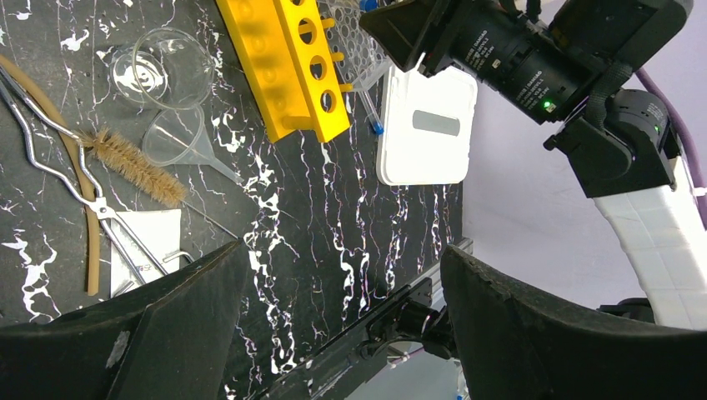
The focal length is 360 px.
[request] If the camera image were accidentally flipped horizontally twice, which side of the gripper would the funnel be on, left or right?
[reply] left
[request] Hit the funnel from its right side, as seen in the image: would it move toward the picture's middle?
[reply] no
